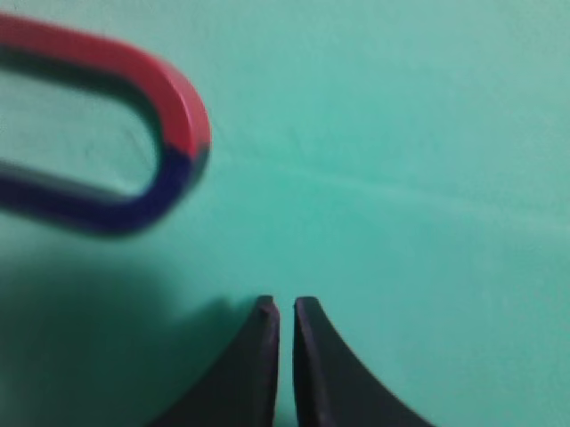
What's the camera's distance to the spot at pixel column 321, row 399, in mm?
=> 71 millimeters
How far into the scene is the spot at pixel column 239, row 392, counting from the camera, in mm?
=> 72 millimeters
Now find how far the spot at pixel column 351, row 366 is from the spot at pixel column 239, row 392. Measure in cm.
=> 2.2 centimeters
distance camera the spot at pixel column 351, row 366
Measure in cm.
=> 8.2 centimeters
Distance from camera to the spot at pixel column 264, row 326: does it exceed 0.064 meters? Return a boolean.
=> true
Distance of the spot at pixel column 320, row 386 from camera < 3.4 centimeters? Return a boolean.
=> false
